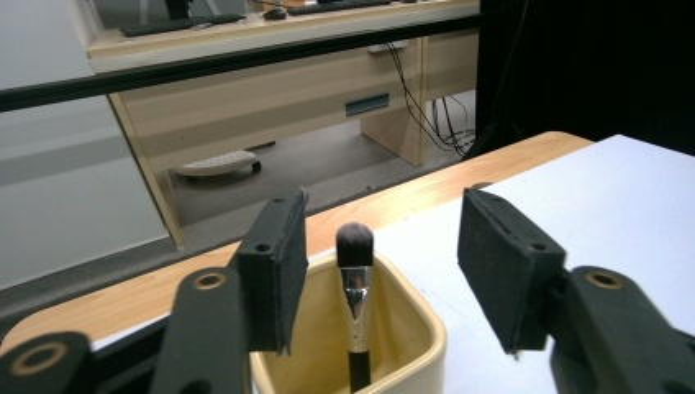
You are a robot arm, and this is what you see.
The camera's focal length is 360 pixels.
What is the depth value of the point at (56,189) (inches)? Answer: 43.9 inches
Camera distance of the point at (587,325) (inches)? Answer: 2.2 inches
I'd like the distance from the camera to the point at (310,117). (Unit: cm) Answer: 145.4 centimetres
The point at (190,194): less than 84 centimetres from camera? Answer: no
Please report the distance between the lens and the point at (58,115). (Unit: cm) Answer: 103.9 centimetres
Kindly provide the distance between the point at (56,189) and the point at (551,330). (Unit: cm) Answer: 142.1 centimetres
